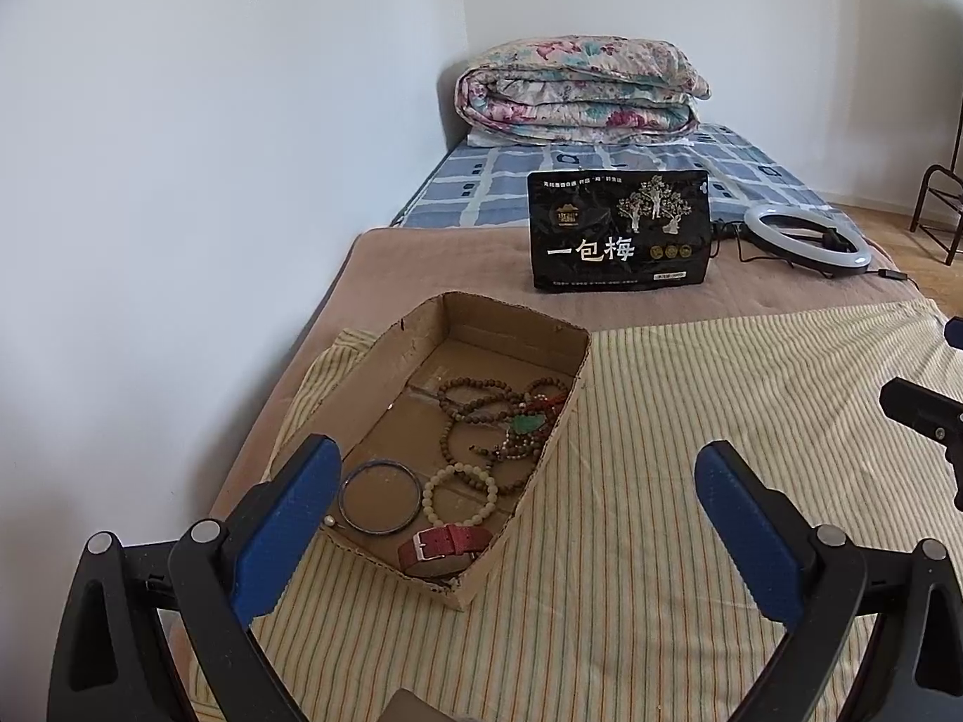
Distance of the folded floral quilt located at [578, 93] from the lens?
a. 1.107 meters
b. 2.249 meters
a
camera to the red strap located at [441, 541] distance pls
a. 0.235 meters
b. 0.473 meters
a
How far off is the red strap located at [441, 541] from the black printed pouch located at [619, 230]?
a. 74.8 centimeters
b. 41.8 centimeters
b
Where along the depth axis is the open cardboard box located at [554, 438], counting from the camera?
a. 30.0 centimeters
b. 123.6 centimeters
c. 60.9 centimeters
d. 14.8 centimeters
a
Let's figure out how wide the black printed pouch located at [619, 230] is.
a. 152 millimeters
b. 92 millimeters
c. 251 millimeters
a
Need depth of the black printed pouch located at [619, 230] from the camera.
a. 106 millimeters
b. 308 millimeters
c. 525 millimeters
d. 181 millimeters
c
